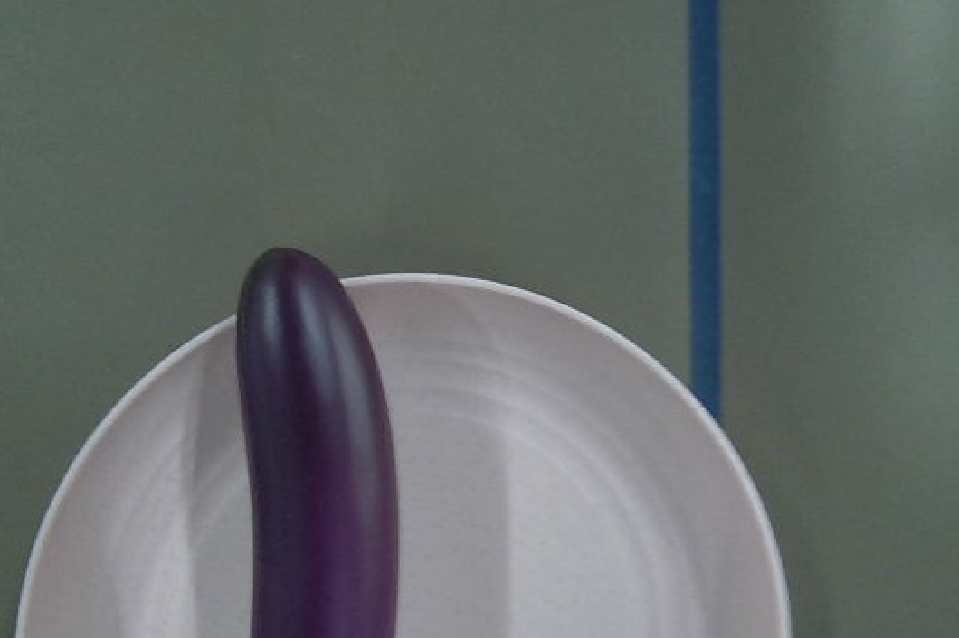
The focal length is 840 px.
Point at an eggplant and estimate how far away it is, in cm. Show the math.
Position in the image: (319, 443)
Edges: (253, 553), (396, 555)
Span in the image = sqrt((396 - 253)**2 + (555 - 553)**2) = 143 px
Real span ~ 4.0 cm
Distance = focal length * real span / span in the image = 840 * 4.0 / 143 = 23.5 cm
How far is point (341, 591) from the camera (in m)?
0.230
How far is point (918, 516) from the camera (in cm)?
26.8
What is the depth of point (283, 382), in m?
0.230
